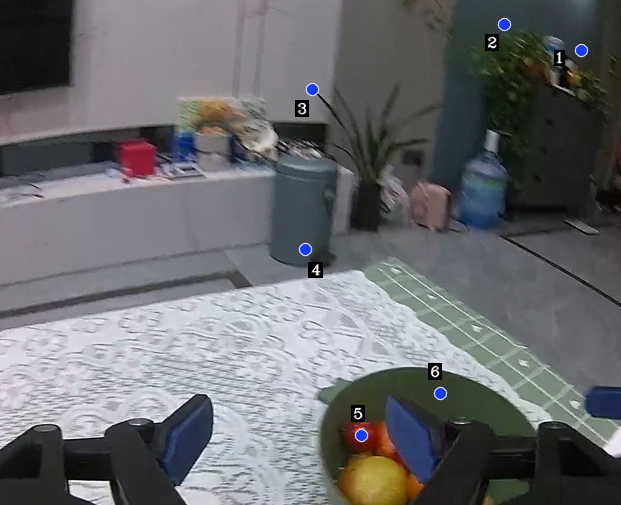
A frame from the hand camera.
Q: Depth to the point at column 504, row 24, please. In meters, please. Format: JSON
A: {"result_m": 2.34}
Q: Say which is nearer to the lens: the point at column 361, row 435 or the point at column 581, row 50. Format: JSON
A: {"result": "point at column 361, row 435"}
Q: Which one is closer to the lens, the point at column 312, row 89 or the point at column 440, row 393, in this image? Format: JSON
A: {"result": "point at column 440, row 393"}
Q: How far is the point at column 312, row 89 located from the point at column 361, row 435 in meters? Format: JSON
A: {"result_m": 1.87}
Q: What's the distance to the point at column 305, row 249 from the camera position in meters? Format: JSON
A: {"result_m": 1.69}
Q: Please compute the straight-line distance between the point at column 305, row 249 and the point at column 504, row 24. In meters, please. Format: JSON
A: {"result_m": 2.11}
